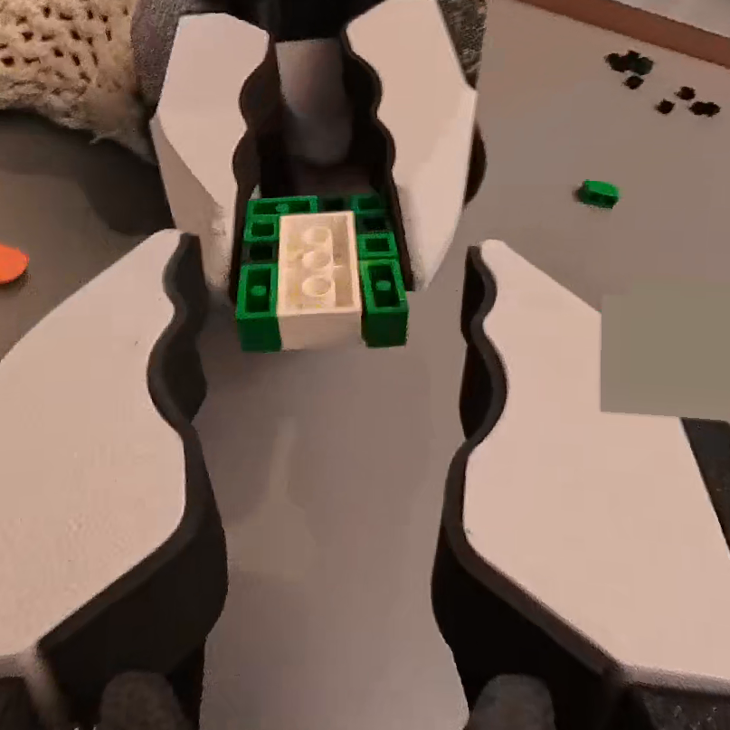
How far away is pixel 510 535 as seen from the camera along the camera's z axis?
76 millimetres

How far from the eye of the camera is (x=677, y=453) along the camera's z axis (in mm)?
85

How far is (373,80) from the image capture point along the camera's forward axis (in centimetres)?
18.1

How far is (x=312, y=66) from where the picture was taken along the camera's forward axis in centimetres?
21.4

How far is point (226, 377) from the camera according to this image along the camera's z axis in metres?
0.234

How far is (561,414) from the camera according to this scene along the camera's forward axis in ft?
0.293

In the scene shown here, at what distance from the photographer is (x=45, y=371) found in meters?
0.091

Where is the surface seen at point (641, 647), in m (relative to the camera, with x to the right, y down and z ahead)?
(0.024, 0.024, 0.067)

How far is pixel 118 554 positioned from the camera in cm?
7.1

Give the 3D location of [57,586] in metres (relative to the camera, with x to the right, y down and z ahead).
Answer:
(-0.029, 0.020, 0.068)

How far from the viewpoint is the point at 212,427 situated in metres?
0.222
